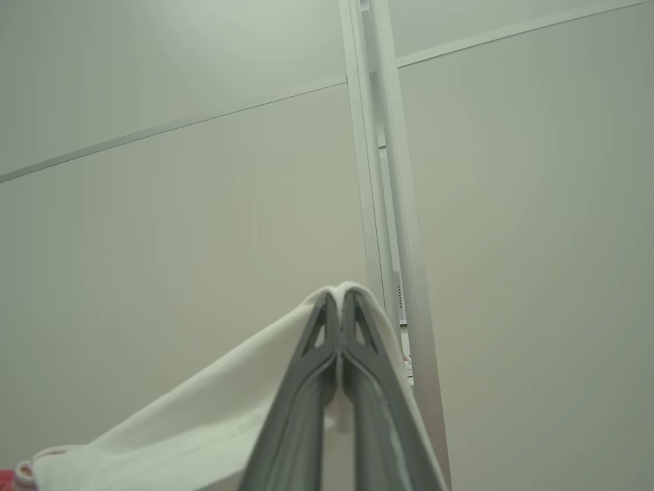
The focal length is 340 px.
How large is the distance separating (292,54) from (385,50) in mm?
140

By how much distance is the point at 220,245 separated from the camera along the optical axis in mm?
496

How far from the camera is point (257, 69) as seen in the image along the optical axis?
1.758 ft

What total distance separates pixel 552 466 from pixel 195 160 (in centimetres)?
61.6

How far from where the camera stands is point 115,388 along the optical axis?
51.8cm

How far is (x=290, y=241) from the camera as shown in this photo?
0.465m

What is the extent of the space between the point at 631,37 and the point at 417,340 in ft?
1.401

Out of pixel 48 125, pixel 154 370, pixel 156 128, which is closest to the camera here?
pixel 154 370

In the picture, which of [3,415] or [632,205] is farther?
[3,415]

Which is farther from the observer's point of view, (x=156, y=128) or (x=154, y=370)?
(x=156, y=128)

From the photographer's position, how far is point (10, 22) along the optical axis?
76.3 centimetres

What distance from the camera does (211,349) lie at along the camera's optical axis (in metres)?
0.462

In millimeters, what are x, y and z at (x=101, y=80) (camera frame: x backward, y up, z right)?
(-629, 297, -406)

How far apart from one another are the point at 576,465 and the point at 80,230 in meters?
0.770

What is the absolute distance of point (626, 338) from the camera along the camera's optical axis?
33.6cm

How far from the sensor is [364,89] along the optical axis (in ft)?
1.560

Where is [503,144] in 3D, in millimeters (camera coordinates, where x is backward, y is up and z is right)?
(-400, 118, 207)

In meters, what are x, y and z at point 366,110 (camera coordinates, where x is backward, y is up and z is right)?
(-0.467, 0.180, 0.053)

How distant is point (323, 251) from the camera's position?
44.9cm

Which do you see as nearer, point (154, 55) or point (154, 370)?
point (154, 370)

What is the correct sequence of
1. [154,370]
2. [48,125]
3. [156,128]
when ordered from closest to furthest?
[154,370] → [156,128] → [48,125]

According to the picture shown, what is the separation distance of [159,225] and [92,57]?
0.385 m

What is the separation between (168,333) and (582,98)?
0.614m
